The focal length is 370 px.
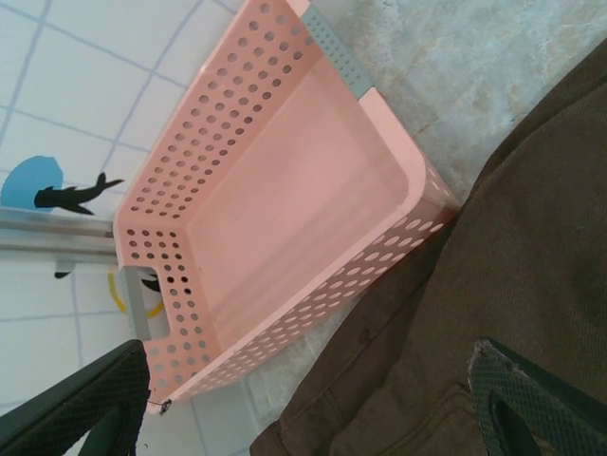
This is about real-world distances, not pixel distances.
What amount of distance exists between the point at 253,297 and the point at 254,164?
130 millimetres

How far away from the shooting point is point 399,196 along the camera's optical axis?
10.20 inches

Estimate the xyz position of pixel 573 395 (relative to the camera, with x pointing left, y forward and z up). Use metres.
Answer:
(-0.047, 0.063, -0.028)

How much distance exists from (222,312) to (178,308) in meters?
0.044

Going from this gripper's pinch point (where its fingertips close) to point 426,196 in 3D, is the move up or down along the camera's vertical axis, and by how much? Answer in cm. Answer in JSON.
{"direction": "up", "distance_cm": 4.9}

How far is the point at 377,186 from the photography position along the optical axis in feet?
0.891

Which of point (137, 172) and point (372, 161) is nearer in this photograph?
point (372, 161)

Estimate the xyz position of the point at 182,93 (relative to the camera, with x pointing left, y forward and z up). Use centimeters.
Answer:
(10.3, 31.8, 11.8)

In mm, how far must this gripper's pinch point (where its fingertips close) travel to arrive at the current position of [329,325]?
200

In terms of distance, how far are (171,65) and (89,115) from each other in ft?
0.260

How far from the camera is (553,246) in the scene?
182 mm

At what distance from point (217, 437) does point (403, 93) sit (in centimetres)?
35.2

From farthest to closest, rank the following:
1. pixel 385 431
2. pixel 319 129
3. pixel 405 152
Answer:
pixel 319 129 → pixel 385 431 → pixel 405 152

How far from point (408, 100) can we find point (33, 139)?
296 millimetres

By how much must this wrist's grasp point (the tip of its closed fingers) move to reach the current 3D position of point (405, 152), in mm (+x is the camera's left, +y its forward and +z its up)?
(-45, 72, 69)

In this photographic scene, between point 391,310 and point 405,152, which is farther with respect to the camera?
point 391,310

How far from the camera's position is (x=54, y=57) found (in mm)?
257

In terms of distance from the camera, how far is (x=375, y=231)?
0.175 m

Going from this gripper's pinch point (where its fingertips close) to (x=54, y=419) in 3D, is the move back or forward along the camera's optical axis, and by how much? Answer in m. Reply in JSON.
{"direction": "back", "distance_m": 0.034}

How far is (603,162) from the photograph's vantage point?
17.8cm

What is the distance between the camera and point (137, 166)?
361 millimetres

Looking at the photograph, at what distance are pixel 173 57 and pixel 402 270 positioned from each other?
0.238 meters

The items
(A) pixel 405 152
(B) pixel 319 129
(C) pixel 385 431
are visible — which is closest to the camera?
(A) pixel 405 152

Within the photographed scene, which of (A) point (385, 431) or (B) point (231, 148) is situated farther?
(B) point (231, 148)

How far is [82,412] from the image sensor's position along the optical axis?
6.9 centimetres

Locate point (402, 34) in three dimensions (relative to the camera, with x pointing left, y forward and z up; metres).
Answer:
(-0.074, 0.273, 0.146)

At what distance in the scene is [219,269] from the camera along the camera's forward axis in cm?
39.3
